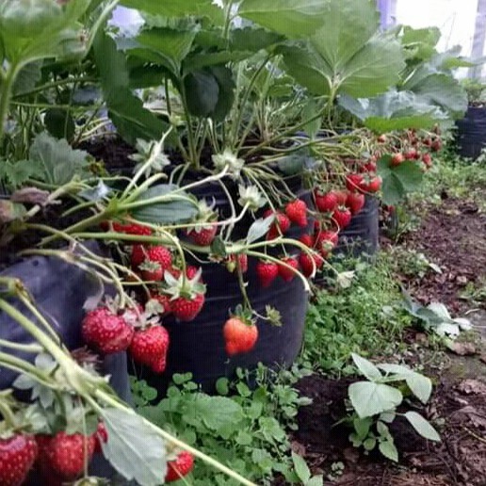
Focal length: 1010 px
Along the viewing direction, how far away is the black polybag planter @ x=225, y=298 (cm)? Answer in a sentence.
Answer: Seen from the camera, the black polybag planter @ x=225, y=298 lies at a depth of 115.9 centimetres.
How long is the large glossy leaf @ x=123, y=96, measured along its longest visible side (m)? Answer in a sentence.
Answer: The estimate for the length of the large glossy leaf @ x=123, y=96 is 0.106 metres.
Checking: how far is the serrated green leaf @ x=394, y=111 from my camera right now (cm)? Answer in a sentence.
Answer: The z-distance from the camera to the serrated green leaf @ x=394, y=111 is 123.1 centimetres.
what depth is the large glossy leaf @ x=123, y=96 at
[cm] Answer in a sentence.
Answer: Looking through the camera, the large glossy leaf @ x=123, y=96 is about 93.9 centimetres away.
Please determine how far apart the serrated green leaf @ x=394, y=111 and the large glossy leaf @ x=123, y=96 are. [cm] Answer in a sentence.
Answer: A straight line from the serrated green leaf @ x=394, y=111 to the large glossy leaf @ x=123, y=96 would be 41.5 centimetres long.
